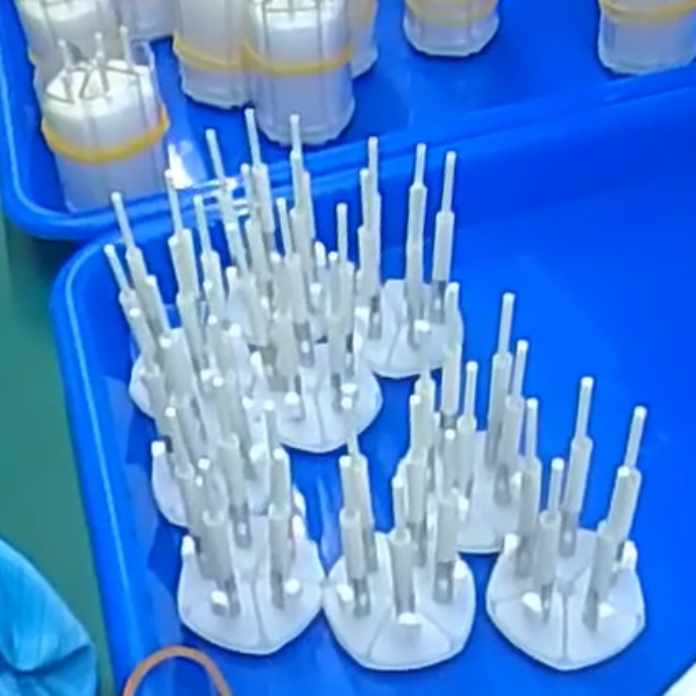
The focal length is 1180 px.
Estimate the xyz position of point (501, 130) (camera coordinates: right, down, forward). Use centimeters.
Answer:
(5.5, -7.8, 42.3)

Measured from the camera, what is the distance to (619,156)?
432mm

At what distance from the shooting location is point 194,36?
46.0 cm

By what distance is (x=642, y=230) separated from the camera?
440 mm

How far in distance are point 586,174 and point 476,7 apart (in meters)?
0.10

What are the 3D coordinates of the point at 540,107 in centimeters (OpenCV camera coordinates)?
(7.0, -8.8, 42.9)

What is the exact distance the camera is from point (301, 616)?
12.19 inches

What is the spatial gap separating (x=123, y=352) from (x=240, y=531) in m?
0.09

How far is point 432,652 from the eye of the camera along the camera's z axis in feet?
0.98

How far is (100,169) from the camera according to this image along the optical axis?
0.42 m

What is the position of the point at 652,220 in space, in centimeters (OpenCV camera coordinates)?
(11.3, -4.7, 44.0)

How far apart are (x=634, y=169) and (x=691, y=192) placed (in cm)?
2.4

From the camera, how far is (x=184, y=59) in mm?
473

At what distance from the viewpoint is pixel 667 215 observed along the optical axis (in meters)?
0.44

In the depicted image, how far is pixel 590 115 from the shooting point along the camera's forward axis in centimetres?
42.4

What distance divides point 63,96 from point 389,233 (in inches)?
4.81

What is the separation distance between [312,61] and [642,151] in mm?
126
